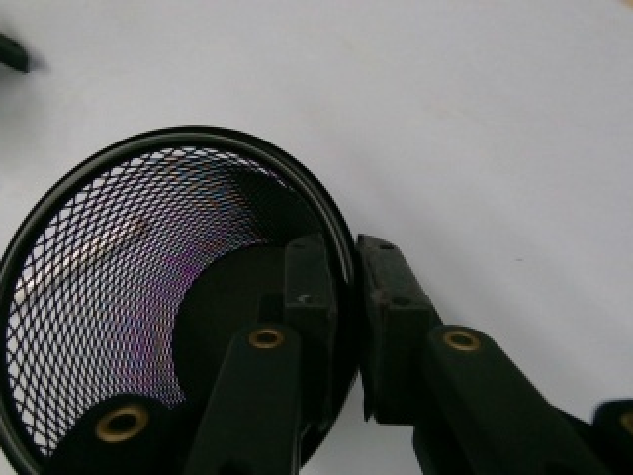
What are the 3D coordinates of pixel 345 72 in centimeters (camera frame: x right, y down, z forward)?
(1.8, -10.7, 28.0)

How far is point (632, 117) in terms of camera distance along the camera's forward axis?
254mm

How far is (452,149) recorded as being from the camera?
255 mm

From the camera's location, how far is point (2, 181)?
270mm

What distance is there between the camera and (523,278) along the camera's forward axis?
225 millimetres

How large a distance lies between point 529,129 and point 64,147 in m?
0.291

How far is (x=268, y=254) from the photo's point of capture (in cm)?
18.5

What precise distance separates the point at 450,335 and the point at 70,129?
29.4 cm

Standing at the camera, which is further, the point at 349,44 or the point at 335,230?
the point at 349,44

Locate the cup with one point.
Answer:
(163, 297)

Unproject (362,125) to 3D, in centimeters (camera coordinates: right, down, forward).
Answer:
(2.8, -6.8, 26.4)

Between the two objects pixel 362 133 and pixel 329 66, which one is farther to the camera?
pixel 329 66

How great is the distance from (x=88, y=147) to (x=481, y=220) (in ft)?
0.809

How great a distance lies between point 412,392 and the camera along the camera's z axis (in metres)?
0.075

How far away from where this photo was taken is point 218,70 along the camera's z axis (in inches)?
11.36

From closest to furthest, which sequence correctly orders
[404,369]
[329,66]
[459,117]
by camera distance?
[404,369], [459,117], [329,66]

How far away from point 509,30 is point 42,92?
321mm

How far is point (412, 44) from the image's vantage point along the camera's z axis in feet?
0.934
